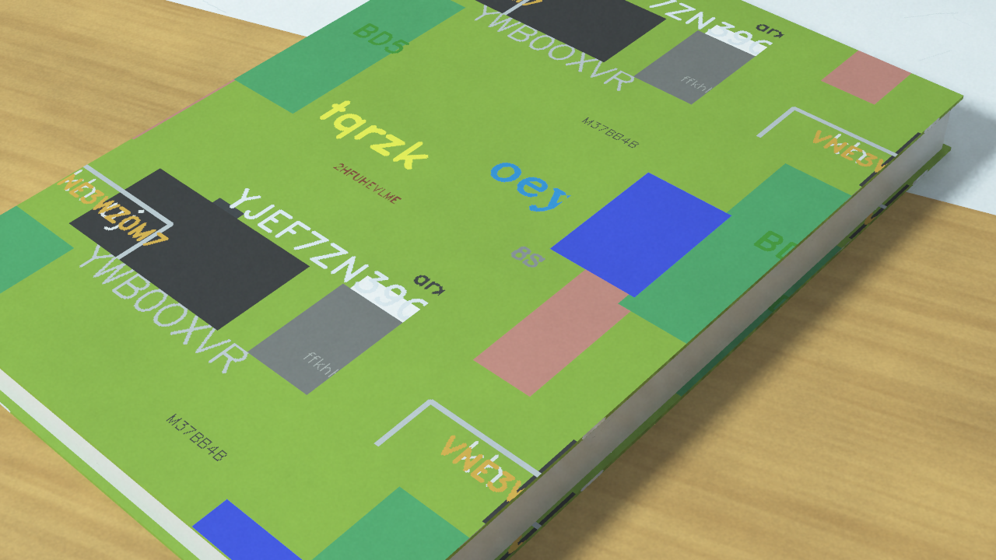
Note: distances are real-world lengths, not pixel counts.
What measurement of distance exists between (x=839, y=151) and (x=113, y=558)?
0.181 metres

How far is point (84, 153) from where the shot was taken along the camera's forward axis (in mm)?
370

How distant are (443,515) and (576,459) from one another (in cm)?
3.2

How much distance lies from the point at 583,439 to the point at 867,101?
124mm

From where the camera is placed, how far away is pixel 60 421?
0.292 m

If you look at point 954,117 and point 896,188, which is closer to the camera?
point 896,188

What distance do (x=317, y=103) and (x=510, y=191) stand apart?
57 mm

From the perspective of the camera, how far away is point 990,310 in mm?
322

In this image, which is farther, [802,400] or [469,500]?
[802,400]

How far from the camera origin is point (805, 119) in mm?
346

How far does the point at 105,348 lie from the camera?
0.972 ft

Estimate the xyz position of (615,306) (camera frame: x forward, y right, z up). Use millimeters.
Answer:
(302, 24, -5)

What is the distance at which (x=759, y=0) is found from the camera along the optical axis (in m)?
0.415

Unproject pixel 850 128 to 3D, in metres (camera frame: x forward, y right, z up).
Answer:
(0.343, 0.082, 0.035)

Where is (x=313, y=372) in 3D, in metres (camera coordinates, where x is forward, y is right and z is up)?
(0.290, -0.036, -0.018)

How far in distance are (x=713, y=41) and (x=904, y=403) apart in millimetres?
113

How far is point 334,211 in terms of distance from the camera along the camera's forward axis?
326 mm

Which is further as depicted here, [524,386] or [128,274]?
[128,274]

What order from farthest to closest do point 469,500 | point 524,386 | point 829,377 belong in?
1. point 829,377
2. point 524,386
3. point 469,500

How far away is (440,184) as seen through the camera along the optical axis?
0.332 m

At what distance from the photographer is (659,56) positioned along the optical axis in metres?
0.366

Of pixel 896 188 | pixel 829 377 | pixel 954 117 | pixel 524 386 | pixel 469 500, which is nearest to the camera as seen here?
pixel 469 500

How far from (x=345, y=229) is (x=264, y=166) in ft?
0.099
